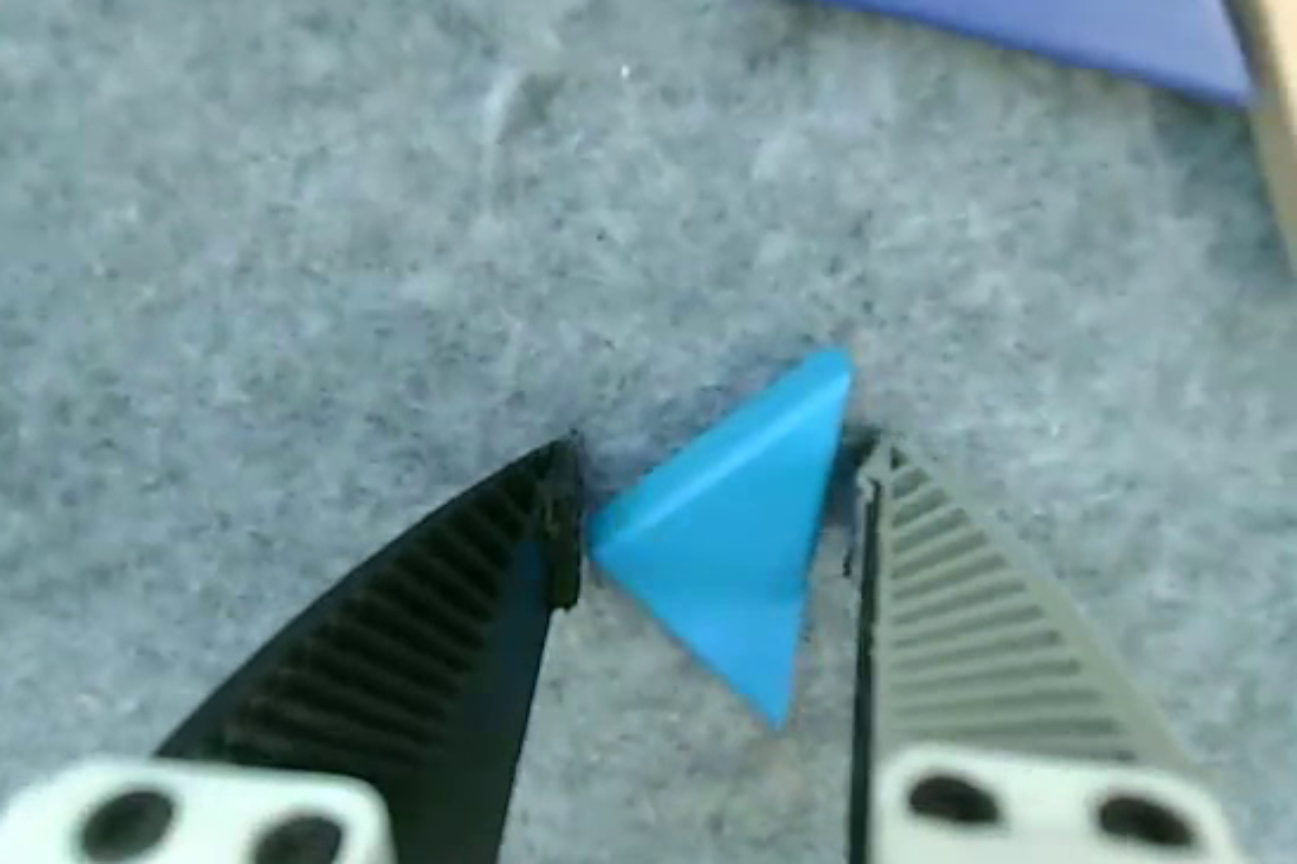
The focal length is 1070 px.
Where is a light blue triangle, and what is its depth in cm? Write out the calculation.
Position in the image: (706, 540)
Opposite edges: (614, 500), (816, 540)
Span in pixels = √((816 − 614)² + (540 − 500)²) = 206 px
Real span ≈ 2.2 cm
Depth = focal length × real span / span in pixels = 1070 × 2.2 / 206 = 11.4 cm
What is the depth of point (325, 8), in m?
0.098
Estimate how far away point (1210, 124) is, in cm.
10.1
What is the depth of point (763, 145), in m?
0.103
